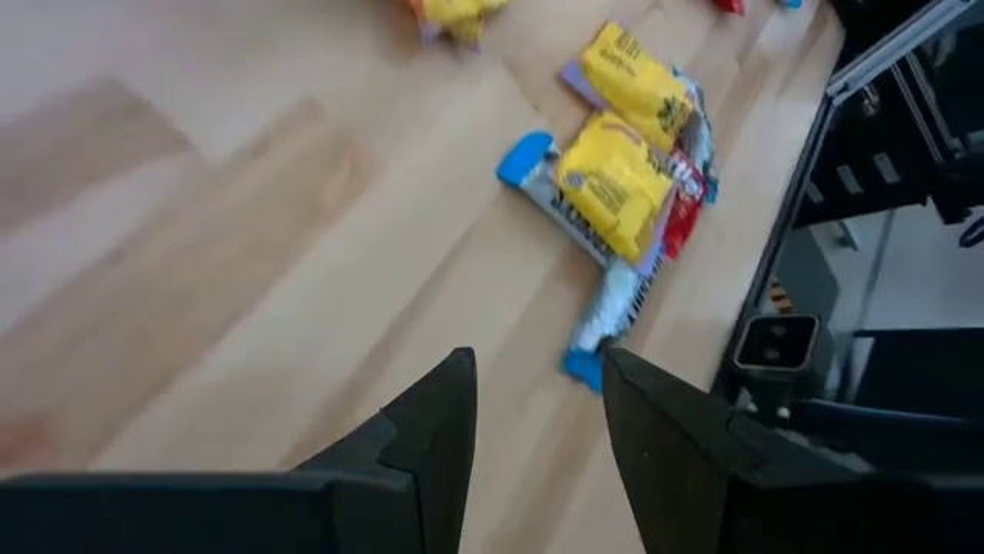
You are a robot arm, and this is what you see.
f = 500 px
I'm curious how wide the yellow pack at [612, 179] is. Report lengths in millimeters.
roughly 59 millimeters
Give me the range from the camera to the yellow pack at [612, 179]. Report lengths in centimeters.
It's about 24.8 centimeters away.
